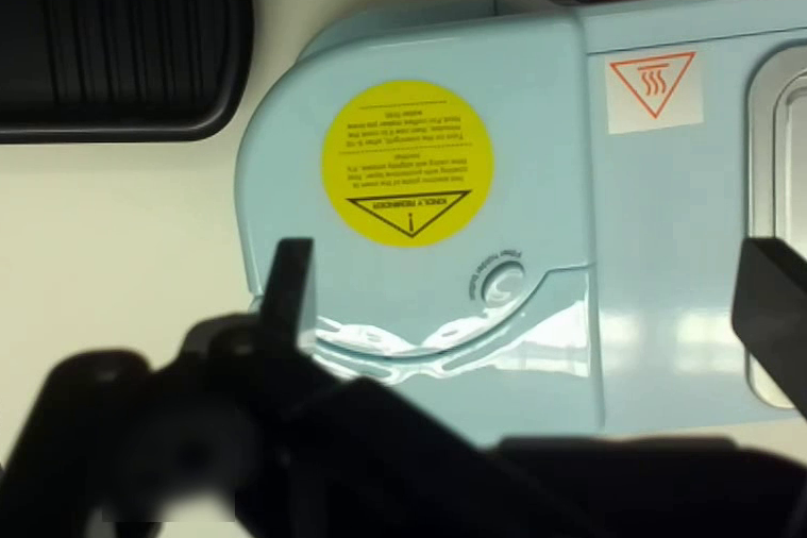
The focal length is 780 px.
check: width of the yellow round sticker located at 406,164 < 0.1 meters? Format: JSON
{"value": true}
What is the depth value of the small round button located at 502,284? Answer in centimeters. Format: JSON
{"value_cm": 31}
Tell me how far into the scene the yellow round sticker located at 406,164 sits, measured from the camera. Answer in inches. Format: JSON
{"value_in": 12}
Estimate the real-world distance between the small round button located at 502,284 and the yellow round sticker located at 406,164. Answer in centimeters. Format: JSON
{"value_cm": 6}
